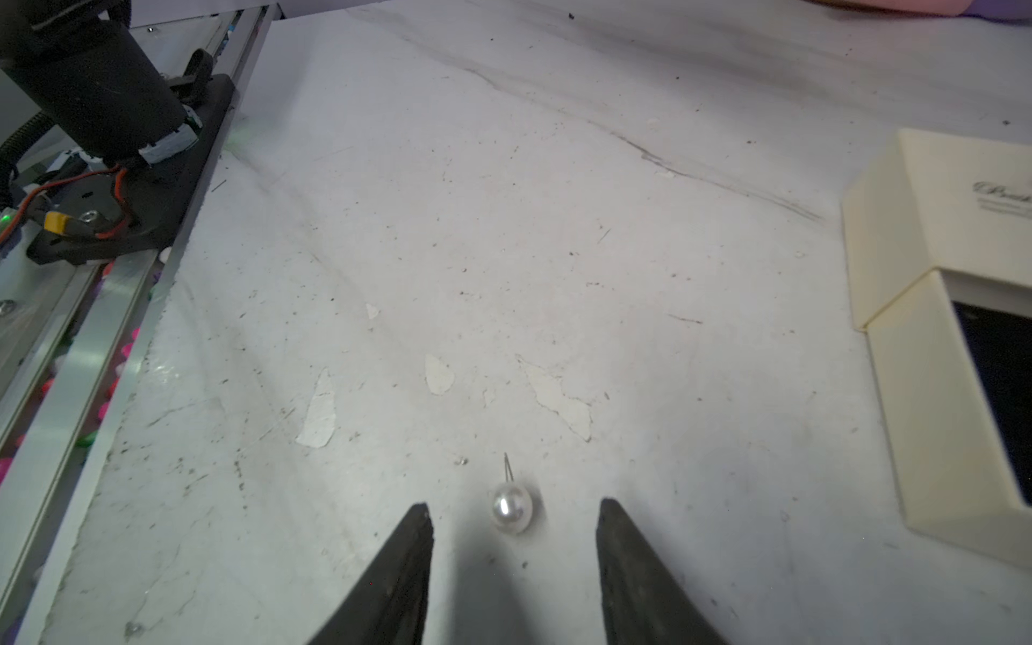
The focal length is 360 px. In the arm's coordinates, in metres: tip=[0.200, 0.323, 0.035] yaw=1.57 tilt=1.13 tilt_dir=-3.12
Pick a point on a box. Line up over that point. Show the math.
Box: pixel (937, 209)
Spot straight below the gripper: (513, 537)
Offset right in the image ≈ 0.149 m
Offset up in the image ≈ 0.088 m
Image right, in the arm's axes = (cos(yaw), sin(yaw)) = (cos(1.57), sin(1.57)) = (0.001, 1.000)
Image up, in the arm's axes = (-sin(yaw), cos(yaw)) = (-1.000, 0.001)
Move = offset right × image right + offset up × image up = 0.149 × (0.001, 1.000) + 0.088 × (-1.000, 0.001) = (-0.088, 0.149) m
Goal = tip + move = (0.200, 0.323) + (-0.088, 0.149) = (0.112, 0.472) m
Length of the move = √((-0.088)² + 0.149²) = 0.173 m
Lined up before the move (within 0.02 m)? 0.173 ≥ 0.02, so no
